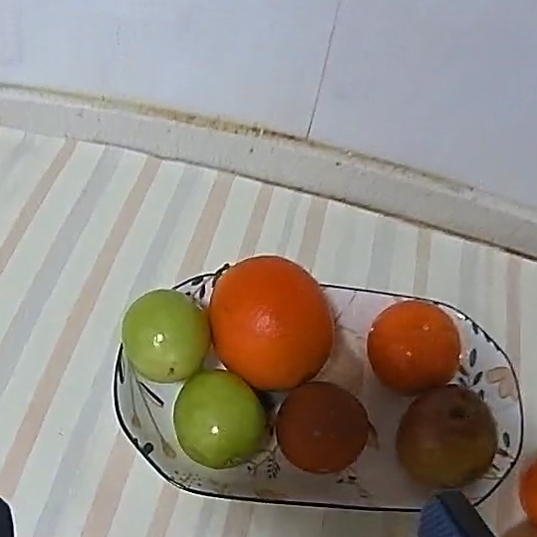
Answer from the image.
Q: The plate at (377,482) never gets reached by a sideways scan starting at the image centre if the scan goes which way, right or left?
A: Left
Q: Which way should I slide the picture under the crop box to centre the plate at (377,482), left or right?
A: Left
